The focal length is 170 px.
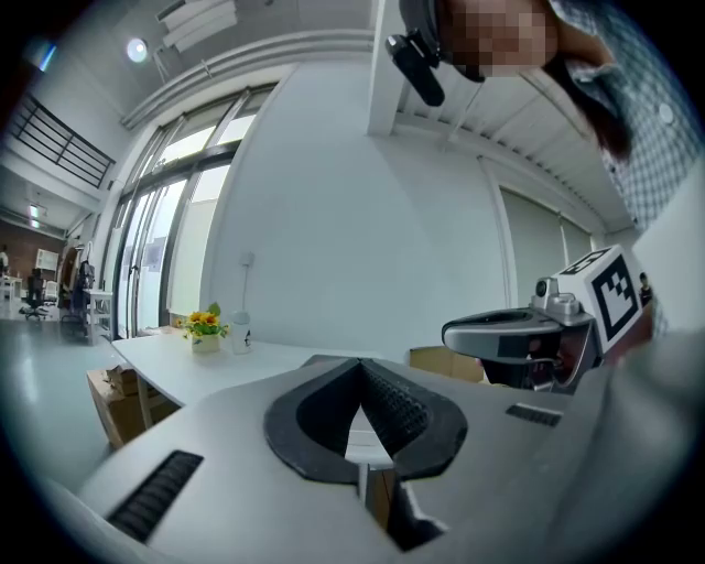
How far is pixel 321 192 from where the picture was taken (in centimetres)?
103.7

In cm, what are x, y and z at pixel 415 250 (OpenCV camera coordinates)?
(39.0, -19.5, 102.1)

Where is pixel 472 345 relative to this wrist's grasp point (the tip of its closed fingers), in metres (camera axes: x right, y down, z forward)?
(0.099, 0.006, 0.019)

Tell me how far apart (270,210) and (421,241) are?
1037 millimetres

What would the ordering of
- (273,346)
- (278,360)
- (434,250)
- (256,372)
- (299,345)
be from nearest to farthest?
(256,372) → (278,360) → (273,346) → (299,345) → (434,250)

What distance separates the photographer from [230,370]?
0.437m

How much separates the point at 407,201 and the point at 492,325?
1133 mm

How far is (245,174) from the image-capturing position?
3.429 feet

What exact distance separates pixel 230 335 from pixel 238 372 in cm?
23.5

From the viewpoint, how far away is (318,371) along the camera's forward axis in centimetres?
8.6

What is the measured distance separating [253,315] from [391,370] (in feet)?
3.558

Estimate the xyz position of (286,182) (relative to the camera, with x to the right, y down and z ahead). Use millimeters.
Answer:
(-488, -709, 1040)

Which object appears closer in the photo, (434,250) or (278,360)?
(278,360)

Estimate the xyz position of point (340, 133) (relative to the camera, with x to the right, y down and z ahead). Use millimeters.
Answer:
(-118, -1223, 1109)

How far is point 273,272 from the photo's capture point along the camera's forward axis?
974mm

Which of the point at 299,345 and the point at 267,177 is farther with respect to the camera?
the point at 267,177

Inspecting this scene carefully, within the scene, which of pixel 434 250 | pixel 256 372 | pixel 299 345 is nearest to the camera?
pixel 256 372

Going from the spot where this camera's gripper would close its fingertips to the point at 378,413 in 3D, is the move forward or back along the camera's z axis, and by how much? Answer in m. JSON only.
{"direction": "back", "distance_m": 0.027}

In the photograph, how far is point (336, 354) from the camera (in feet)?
2.468

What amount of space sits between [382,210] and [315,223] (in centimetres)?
44.5

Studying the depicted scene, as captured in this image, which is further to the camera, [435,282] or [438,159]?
[438,159]

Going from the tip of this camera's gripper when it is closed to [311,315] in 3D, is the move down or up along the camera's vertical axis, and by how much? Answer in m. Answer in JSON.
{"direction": "down", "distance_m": 0.151}

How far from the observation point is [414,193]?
3.506ft

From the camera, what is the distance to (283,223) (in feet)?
3.308

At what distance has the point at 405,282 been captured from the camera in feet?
3.266

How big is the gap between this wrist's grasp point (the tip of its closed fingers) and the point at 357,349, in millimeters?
895

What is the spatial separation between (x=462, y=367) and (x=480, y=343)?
3.762ft
